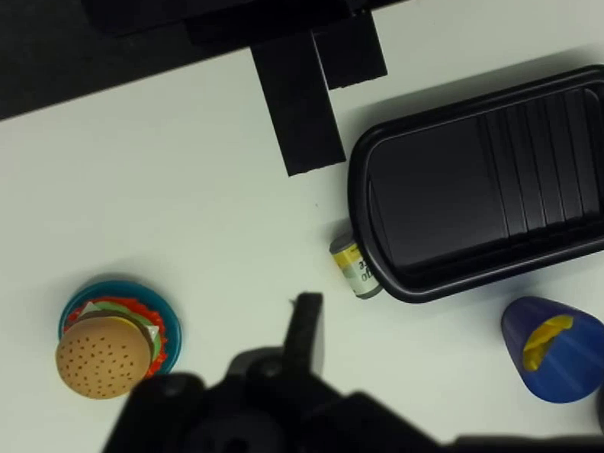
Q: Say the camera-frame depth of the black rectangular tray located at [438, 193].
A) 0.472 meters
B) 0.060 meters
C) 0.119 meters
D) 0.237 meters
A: A)
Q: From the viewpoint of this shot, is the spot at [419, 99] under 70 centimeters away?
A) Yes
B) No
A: A)
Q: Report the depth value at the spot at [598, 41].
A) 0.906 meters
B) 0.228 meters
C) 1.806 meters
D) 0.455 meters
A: D)
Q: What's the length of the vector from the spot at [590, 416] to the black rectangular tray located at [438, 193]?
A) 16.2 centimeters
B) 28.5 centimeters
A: B)
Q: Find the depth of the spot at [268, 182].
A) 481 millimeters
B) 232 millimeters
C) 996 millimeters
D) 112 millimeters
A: A)
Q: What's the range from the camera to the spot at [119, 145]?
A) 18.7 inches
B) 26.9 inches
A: A)
